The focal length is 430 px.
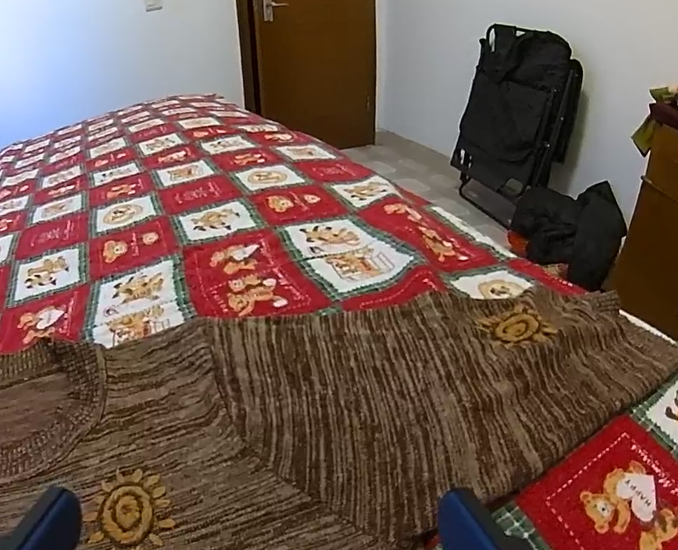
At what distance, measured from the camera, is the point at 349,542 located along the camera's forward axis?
15.8 cm

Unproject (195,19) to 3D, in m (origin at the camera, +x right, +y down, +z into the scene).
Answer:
(-0.665, -1.420, 1.924)

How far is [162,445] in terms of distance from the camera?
0.206 metres

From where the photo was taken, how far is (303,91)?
7.854ft

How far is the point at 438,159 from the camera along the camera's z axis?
97.29 inches

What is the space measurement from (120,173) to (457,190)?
1894 millimetres

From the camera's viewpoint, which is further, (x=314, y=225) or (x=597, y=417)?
(x=314, y=225)

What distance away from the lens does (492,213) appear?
1.954m

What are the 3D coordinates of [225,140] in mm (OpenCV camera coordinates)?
(-191, -246, 726)

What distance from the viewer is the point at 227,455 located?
0.201 m

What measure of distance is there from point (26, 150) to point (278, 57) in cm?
163.7

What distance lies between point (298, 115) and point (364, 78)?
1.722 feet

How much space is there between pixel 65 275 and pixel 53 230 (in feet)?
0.417

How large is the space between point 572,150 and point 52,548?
203.3 centimetres

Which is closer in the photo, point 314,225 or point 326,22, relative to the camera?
point 314,225

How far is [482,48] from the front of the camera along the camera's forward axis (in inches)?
72.25

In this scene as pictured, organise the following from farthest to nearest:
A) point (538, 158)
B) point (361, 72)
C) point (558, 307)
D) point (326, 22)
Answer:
point (361, 72) > point (326, 22) > point (538, 158) > point (558, 307)

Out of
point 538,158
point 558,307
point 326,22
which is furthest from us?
point 326,22

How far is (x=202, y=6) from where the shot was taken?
6.262ft

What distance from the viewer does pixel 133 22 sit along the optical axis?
5.757ft

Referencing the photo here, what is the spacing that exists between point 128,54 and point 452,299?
2.222m

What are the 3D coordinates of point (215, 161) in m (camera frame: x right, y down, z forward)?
(-0.181, -0.180, 0.629)
